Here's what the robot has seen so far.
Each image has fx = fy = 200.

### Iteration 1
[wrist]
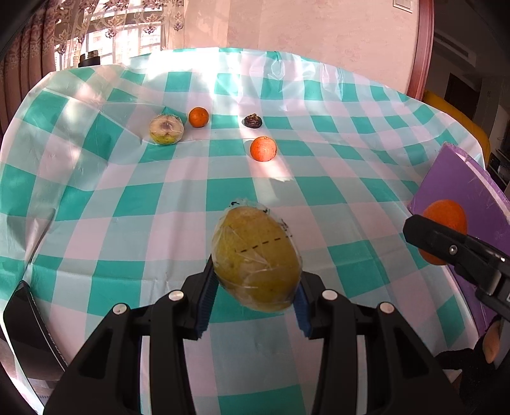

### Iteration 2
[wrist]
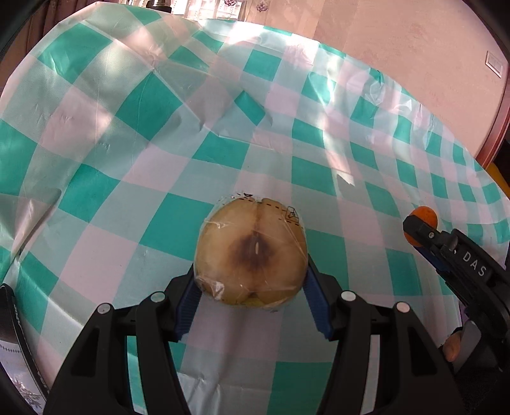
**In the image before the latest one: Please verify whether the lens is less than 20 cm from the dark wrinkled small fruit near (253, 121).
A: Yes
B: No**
B

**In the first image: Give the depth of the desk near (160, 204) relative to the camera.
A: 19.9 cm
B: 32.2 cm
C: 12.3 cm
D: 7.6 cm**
A

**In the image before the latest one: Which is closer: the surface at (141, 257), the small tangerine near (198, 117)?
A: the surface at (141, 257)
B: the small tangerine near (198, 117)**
A

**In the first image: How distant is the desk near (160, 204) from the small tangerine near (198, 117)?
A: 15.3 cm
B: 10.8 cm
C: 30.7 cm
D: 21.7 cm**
D

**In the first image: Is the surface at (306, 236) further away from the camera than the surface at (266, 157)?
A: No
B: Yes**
A

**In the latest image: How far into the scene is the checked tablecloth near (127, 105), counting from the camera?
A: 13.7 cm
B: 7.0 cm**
A

